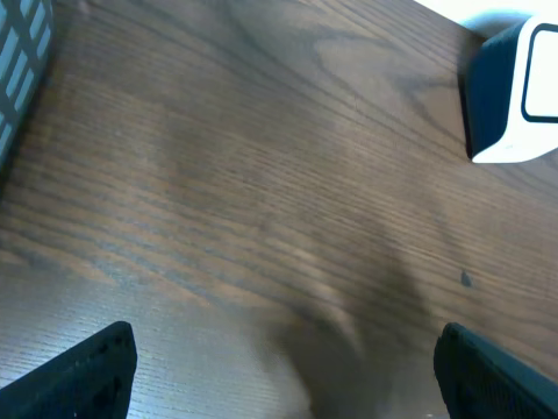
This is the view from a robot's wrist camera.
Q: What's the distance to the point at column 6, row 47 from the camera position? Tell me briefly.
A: The z-distance from the camera to the point at column 6, row 47 is 18.4 centimeters.
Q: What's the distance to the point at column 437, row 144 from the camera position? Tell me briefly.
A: The z-distance from the camera to the point at column 437, row 144 is 38.4 centimeters.
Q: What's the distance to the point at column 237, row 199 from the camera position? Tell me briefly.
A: The z-distance from the camera to the point at column 237, row 199 is 31.1 centimeters.
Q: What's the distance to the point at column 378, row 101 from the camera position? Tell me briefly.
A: The z-distance from the camera to the point at column 378, row 101 is 36.8 centimeters.
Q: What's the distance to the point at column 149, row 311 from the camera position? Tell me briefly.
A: The z-distance from the camera to the point at column 149, row 311 is 27.9 centimeters.
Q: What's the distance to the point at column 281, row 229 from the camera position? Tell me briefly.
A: The z-distance from the camera to the point at column 281, row 229 is 32.0 centimeters.
